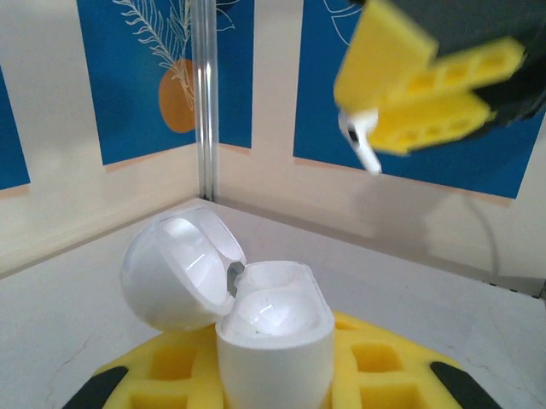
**I want to know how far the spot at <500, 72> is from the camera.**
roughly 12 centimeters

**Let me know the depth of the spot at <214, 290>.**
roughly 6 centimeters

**From where this photo was taken, how far away is the spot at <439, 241>?**
roughly 64 centimeters

